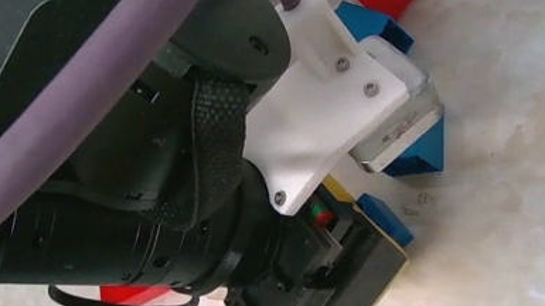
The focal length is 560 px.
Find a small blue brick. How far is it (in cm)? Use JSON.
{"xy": [380, 206], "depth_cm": 30.0}
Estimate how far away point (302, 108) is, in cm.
21.1
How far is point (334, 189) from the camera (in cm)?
28.6
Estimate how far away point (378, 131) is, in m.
0.23
